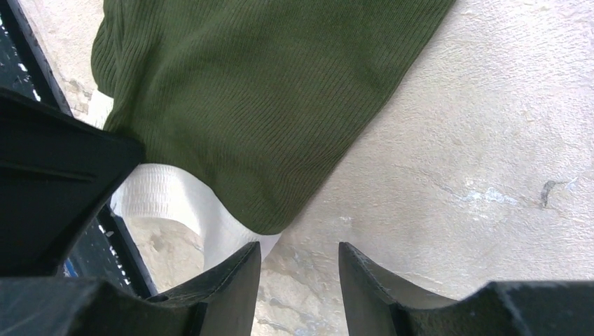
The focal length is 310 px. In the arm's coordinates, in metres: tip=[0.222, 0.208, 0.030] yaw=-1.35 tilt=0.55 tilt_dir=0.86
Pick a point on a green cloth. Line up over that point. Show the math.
Green cloth: pixel (250, 83)
Where the gripper would land: (313, 223)
Offset right in the picture ≈ -0.027 m
Offset up in the picture ≈ 0.075 m
Picture right, in the arm's axes = (cos(yaw), sin(yaw)) = (cos(-1.35), sin(-1.35)) = (0.219, -0.976)
Picture up, in the arm's axes = (-sin(yaw), cos(yaw)) = (0.976, 0.219)
Move = offset right × picture right + offset up × picture up = -0.027 × (0.219, -0.976) + 0.075 × (0.976, 0.219) = (0.067, 0.043) m
Goal = tip + move = (0.222, 0.208) + (0.067, 0.043) = (0.289, 0.251) m
Distance to move = √(0.067² + 0.043²) = 0.080 m
Already lined up (within 0.02 m)? 0.080 ≥ 0.02, so no
